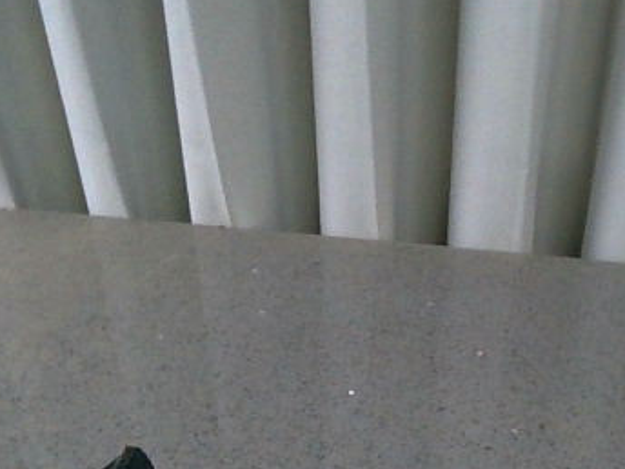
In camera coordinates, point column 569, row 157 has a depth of 26.2in.
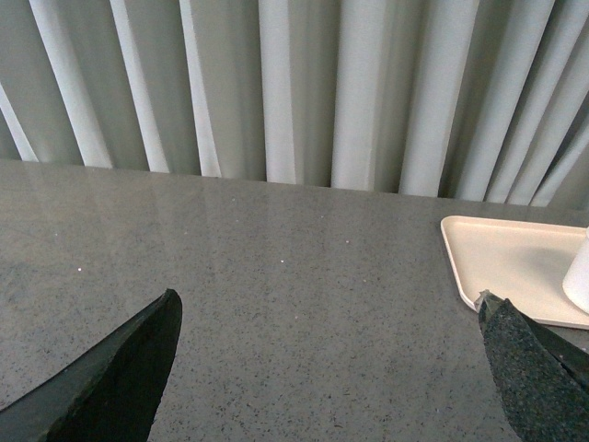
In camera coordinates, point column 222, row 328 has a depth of 15.8in.
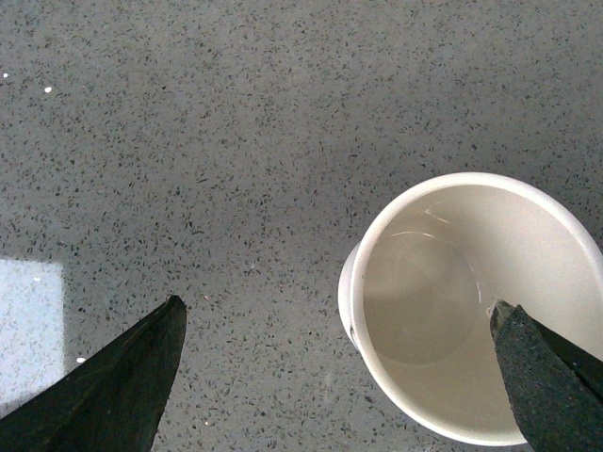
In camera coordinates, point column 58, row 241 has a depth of 8.4in.
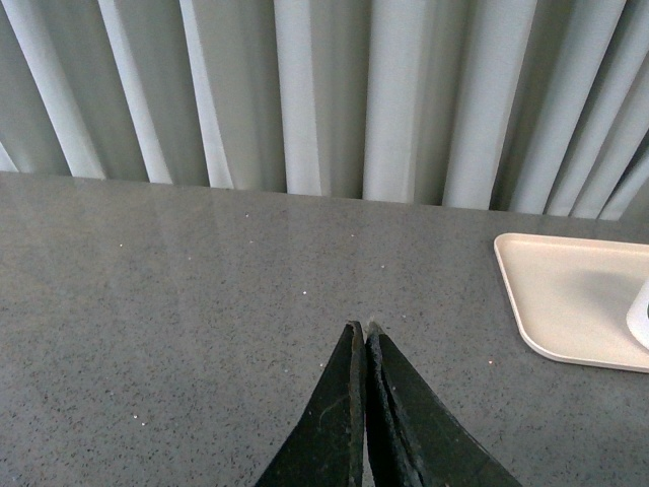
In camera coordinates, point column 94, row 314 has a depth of 17.0in.
